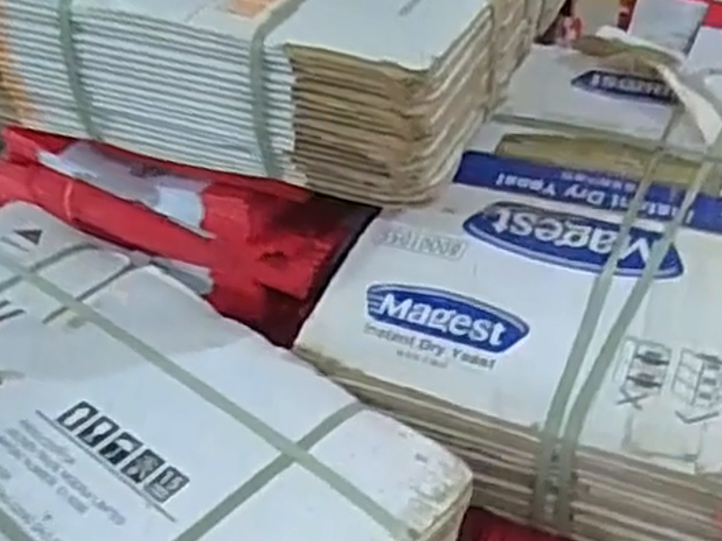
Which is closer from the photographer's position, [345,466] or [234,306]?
[345,466]

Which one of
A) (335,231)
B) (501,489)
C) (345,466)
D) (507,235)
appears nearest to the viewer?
(345,466)

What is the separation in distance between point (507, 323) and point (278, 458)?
0.624 feet

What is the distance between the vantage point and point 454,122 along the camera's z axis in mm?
686

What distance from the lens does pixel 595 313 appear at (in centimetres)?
64.2

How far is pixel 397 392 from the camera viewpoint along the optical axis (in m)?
0.608

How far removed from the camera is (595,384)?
23.59 inches

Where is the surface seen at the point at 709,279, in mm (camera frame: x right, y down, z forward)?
(248, 7, 655)

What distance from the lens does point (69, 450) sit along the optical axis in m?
0.576

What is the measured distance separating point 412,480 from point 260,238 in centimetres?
28.4

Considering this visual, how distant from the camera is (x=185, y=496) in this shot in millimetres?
543

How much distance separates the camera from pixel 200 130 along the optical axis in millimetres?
694

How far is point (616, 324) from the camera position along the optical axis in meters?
0.633

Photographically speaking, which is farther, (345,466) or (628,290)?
(628,290)

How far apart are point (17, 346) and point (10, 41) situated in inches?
9.12

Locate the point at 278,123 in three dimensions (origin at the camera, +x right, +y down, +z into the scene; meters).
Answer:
(-0.057, -0.100, 0.656)

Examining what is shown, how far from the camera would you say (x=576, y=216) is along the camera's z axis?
2.359ft

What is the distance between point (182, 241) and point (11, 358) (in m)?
0.203

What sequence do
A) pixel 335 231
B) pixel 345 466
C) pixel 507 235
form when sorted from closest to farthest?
pixel 345 466, pixel 507 235, pixel 335 231

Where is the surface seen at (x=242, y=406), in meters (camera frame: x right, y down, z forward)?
(-0.078, 0.090, 0.599)

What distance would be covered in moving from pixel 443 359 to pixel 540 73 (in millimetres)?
388

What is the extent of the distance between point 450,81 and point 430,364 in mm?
196

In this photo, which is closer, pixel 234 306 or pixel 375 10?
pixel 375 10
